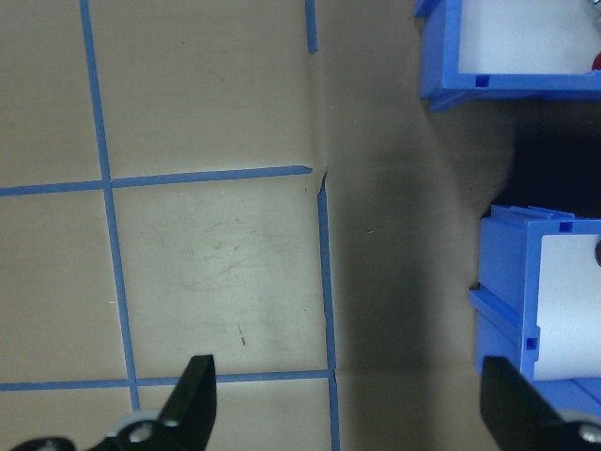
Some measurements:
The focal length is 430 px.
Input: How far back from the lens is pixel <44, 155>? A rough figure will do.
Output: 0.49 m
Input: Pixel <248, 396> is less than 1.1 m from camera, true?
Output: yes
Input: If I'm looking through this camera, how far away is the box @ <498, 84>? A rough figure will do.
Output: 0.33 m
